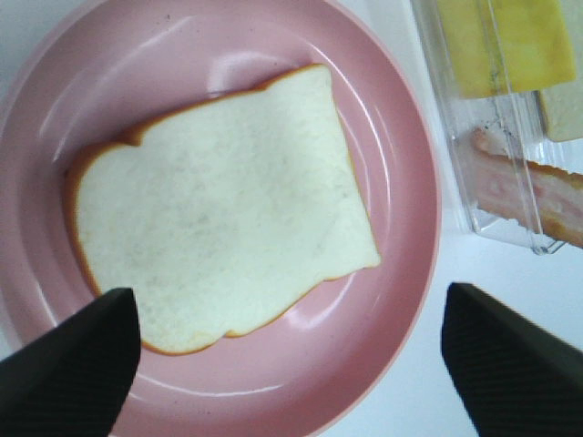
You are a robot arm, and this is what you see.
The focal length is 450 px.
Report x, y, z in cm for the bacon, relative to the camera, with axes x forward, y left, z up. (24.1, -14.3, 0.5)
Suppose the camera sits at the origin with axes x forward, y left, z up. Where, in cm, is the bread slice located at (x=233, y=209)? (18.9, 2.4, -0.5)
